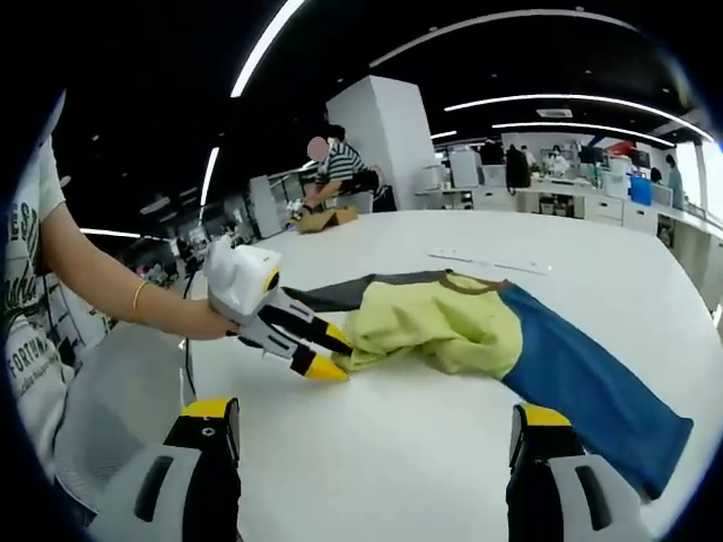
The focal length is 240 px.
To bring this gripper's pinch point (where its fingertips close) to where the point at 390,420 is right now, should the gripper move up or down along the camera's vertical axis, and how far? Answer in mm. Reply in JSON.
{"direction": "down", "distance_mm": 62}

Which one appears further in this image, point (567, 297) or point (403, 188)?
point (403, 188)

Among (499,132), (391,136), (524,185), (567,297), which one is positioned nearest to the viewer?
(567,297)

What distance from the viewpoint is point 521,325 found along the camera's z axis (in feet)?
0.85

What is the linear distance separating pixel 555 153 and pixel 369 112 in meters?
4.22

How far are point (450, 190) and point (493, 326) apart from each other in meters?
2.53

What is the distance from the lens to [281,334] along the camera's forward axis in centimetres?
24.6

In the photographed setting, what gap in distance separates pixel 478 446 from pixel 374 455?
0.281ft

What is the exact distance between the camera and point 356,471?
15.4 centimetres

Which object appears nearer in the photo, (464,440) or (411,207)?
(464,440)

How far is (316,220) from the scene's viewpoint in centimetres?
132.3

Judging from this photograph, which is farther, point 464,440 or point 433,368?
point 433,368

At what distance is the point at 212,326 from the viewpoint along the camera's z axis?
0.23m

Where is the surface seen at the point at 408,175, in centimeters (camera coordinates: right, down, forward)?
(47.9, -150.3, 279.8)

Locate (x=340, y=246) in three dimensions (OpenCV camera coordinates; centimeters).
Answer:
(-11.0, -16.5, 85.4)

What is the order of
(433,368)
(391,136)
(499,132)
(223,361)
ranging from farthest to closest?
(499,132) > (391,136) > (223,361) > (433,368)

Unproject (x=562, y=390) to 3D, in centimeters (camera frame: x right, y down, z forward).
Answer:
(18.4, 9.4, 16.2)

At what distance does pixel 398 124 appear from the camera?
2550mm

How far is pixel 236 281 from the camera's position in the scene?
203 millimetres

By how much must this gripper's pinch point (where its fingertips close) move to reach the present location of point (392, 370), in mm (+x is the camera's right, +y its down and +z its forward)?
(13, 34, 133)

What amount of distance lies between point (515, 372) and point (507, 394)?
0.03m

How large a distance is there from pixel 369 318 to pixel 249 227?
5710mm

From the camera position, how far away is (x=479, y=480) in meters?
0.12

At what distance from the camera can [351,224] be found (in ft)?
4.12

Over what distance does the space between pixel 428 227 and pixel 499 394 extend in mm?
730

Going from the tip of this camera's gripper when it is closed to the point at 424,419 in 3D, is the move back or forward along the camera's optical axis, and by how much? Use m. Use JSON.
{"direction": "forward", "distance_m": 0.062}

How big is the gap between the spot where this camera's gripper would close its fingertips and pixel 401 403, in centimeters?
10.4
